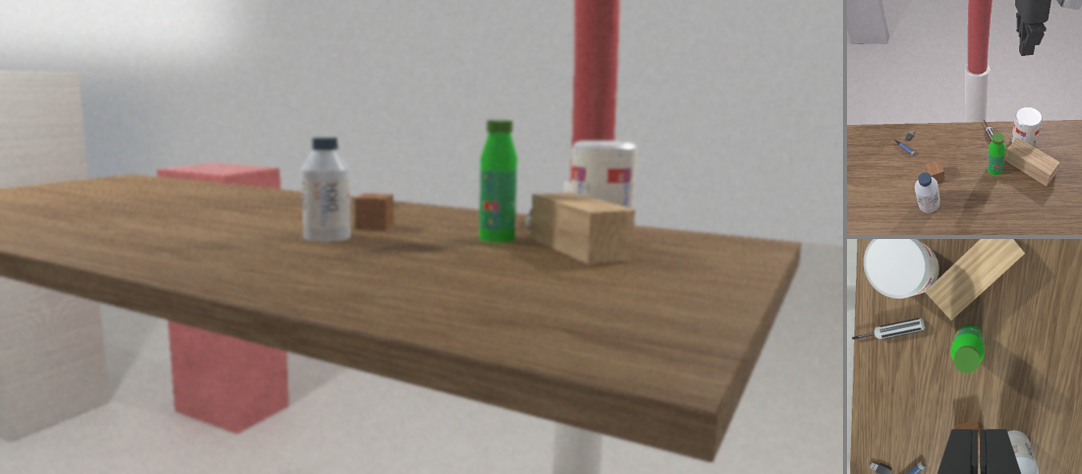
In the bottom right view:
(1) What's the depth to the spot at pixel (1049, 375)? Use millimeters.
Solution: Its depth is about 497 mm.
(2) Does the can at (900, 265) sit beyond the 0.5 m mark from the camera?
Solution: No
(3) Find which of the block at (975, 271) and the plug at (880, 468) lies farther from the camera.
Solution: The plug is the farther one.
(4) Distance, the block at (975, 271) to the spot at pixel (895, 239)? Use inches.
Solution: Approximately 4.3 in.
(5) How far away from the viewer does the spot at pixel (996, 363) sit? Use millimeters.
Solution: Roughly 494 mm from the viewpoint.
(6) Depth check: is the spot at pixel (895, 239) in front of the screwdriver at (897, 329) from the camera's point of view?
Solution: Yes
